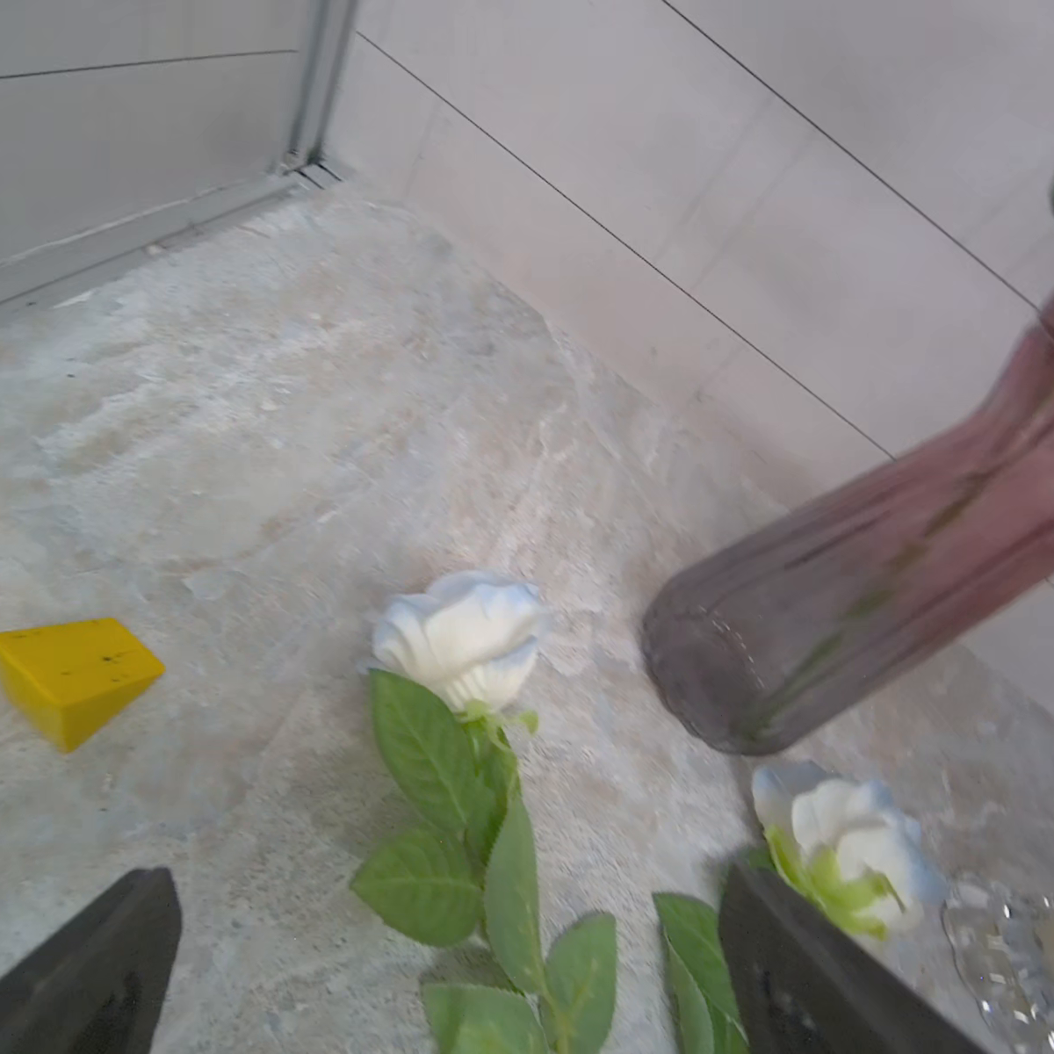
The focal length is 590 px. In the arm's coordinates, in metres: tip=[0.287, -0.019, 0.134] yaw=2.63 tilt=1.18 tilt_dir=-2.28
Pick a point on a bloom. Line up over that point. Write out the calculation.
Bloom: at (460, 634)
Where the gripper would land: (276, 961)
Gap right in the image ≈ 0.039 m
Gap up in the image ≈ 0.093 m
Image right, in the arm's axes = (cos(yaw), sin(yaw)) = (cos(2.63), sin(2.63)) = (-0.872, 0.490)
Image up, in the arm's axes = (-sin(yaw), cos(yaw)) = (-0.490, -0.872)
Move = gap right × image right + gap up × image up = 0.039 × (-0.872, 0.490) + 0.093 × (-0.490, -0.872) = (-0.080, -0.062) m
Target = tip + move = (0.287, -0.019) + (-0.080, -0.062) = (0.207, -0.081) m
Distance to move = √((-0.080)² + (-0.062)²) = 0.101 m
Lined up to begin with (within 0.02 m)? 0.101 ≥ 0.02, so no
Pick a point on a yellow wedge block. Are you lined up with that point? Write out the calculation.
Yellow wedge block: at (74, 671)
Where the gripper would land: (276, 961)
Gap right in the image ≈ -0.079 m
Gap up in the image ≈ 0.063 m
Image right, in the arm's axes = (cos(yaw), sin(yaw)) = (cos(2.63), sin(2.63)) = (-0.872, 0.490)
Image up, in the arm's axes = (-sin(yaw), cos(yaw)) = (-0.490, -0.872)
Move = gap right × image right + gap up × image up = -0.079 × (-0.872, 0.490) + 0.063 × (-0.490, -0.872) = (0.038, -0.094) m
Target = tip + move = (0.287, -0.019) + (0.038, -0.094) = (0.325, -0.113) m
Distance to move = √(0.038² + (-0.094)²) = 0.101 m
Lined up (within 0.02 m)? 0.101 ≥ 0.02, so no
